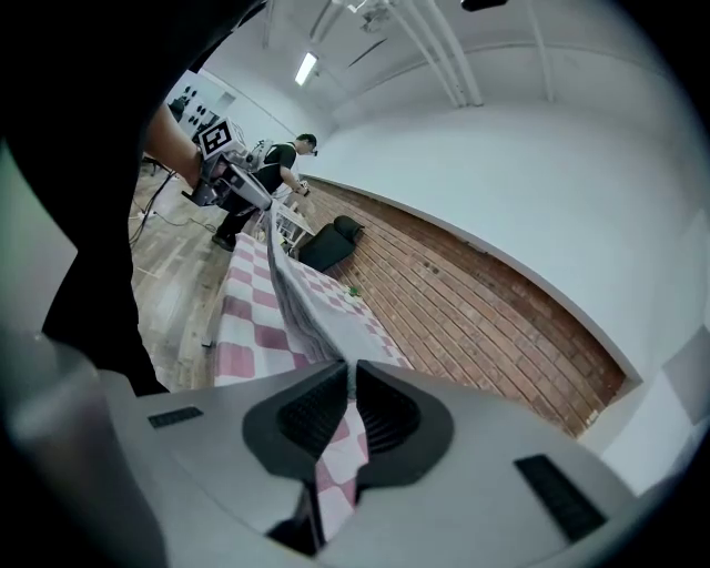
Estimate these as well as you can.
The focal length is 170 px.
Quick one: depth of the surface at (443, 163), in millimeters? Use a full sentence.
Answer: The surface at (443, 163) has a depth from the camera of 951 mm.
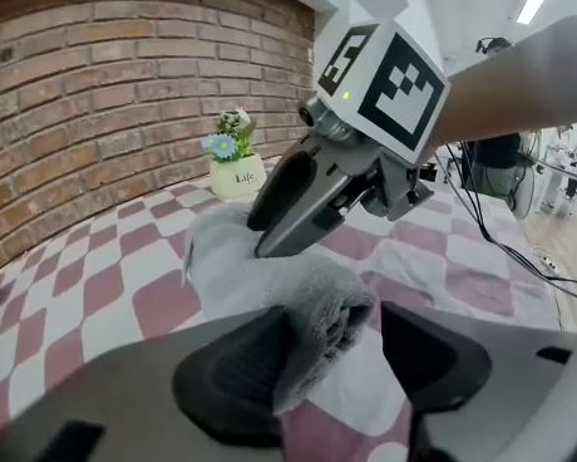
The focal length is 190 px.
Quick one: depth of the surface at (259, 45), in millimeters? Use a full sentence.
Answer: The surface at (259, 45) has a depth from the camera of 513 mm.
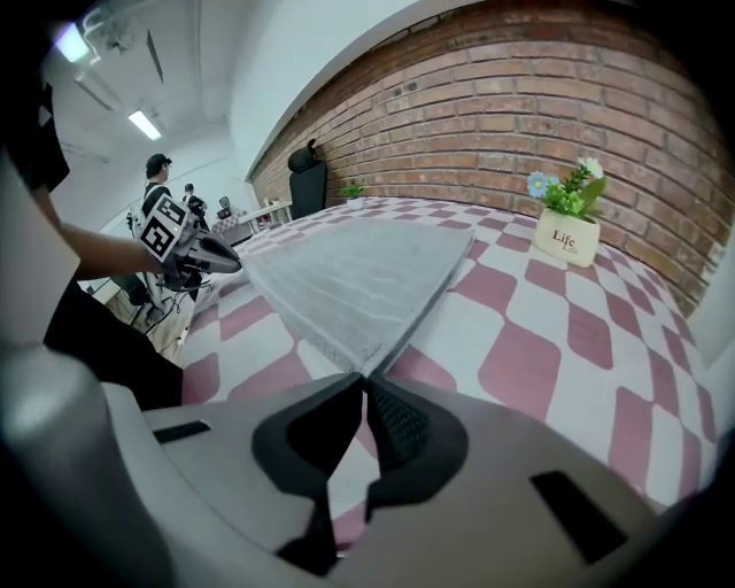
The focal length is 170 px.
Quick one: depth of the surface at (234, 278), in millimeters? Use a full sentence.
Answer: The surface at (234, 278) has a depth from the camera of 333 mm.
